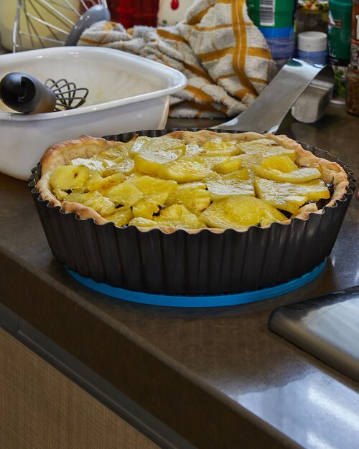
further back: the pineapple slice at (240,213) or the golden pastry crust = golden pastry crust
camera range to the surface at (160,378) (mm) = 761
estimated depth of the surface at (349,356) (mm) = 731
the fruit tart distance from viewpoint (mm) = 868
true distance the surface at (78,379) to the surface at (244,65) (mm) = 465
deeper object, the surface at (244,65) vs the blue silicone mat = surface at (244,65)
